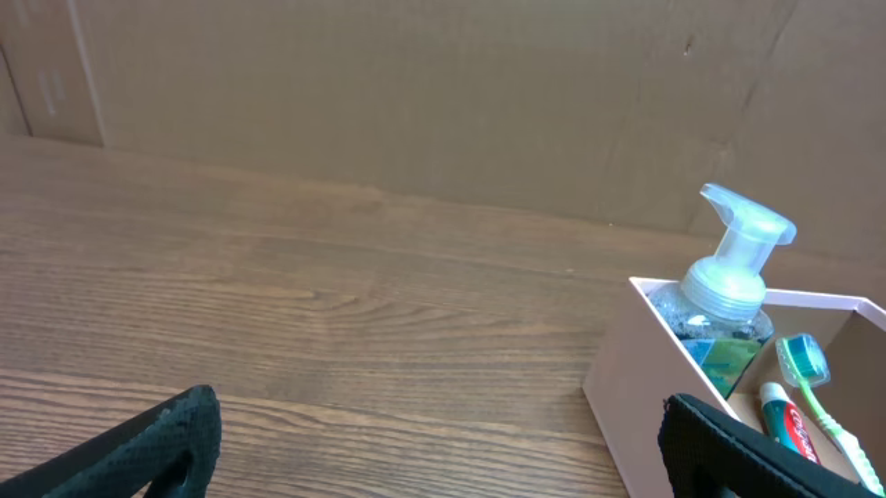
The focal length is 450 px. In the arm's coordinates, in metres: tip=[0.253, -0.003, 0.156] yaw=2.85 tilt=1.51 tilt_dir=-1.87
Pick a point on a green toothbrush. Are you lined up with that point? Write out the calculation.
Green toothbrush: pixel (805, 371)
Going straight down, the gripper lands: below the picture
Error right in the picture ≈ 0.270 m
Error up in the picture ≈ 0.159 m
Picture right, in the arm's axes = (cos(yaw), sin(yaw)) = (cos(2.85), sin(2.85)) = (-0.958, 0.287)
Picture up, in the arm's axes = (-sin(yaw), cos(yaw)) = (-0.287, -0.958)
Move = error right × picture right + error up × picture up = 0.270 × (-0.958, 0.287) + 0.159 × (-0.287, -0.958) = (-0.304, -0.075) m
Target = tip + move = (0.253, -0.003) + (-0.304, -0.075) = (-0.051, -0.078) m
Length of the move = √((-0.304)² + (-0.075)²) = 0.313 m
Lined up (within 0.02 m)? 0.313 ≥ 0.02, so no
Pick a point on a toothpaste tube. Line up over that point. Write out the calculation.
Toothpaste tube: pixel (782, 417)
Going straight down, the gripper lands: below the picture
Error right in the picture ≈ 0.269 m
Error up in the picture ≈ 0.152 m
Picture right, in the arm's axes = (cos(yaw), sin(yaw)) = (cos(2.85), sin(2.85)) = (-0.958, 0.287)
Picture up, in the arm's axes = (-sin(yaw), cos(yaw)) = (-0.287, -0.958)
Move = error right × picture right + error up × picture up = 0.269 × (-0.958, 0.287) + 0.152 × (-0.287, -0.958) = (-0.301, -0.068) m
Target = tip + move = (0.253, -0.003) + (-0.301, -0.068) = (-0.048, -0.071) m
Length of the move = √((-0.301)² + (-0.068)²) = 0.309 m
Lined up to begin with (within 0.02 m)? 0.309 ≥ 0.02, so no
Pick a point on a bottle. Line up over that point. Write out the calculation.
Bottle: pixel (709, 306)
Going straight down, the gripper lands: below the picture
Error right in the picture ≈ 0.165 m
Error up in the picture ≈ 0.143 m
Picture right, in the arm's axes = (cos(yaw), sin(yaw)) = (cos(2.85), sin(2.85)) = (-0.958, 0.287)
Picture up, in the arm's axes = (-sin(yaw), cos(yaw)) = (-0.287, -0.958)
Move = error right × picture right + error up × picture up = 0.165 × (-0.958, 0.287) + 0.143 × (-0.287, -0.958) = (-0.199, -0.090) m
Target = tip + move = (0.253, -0.003) + (-0.199, -0.090) = (0.054, -0.093) m
Length of the move = √((-0.199)² + (-0.090)²) = 0.218 m
Lined up to begin with (within 0.02 m)? 0.218 ≥ 0.02, so no
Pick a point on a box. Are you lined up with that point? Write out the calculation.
Box: pixel (644, 368)
Going straight down, the gripper lands: below the picture
Error right in the picture ≈ 0.139 m
Error up in the picture ≈ 0.132 m
Picture right, in the arm's axes = (cos(yaw), sin(yaw)) = (cos(2.85), sin(2.85)) = (-0.958, 0.287)
Picture up, in the arm's axes = (-sin(yaw), cos(yaw)) = (-0.287, -0.958)
Move = error right × picture right + error up × picture up = 0.139 × (-0.958, 0.287) + 0.132 × (-0.287, -0.958) = (-0.171, -0.087) m
Target = tip + move = (0.253, -0.003) + (-0.171, -0.087) = (0.082, -0.090) m
Length of the move = √((-0.171)² + (-0.087)²) = 0.192 m
Lined up (within 0.02 m)? 0.192 ≥ 0.02, so no
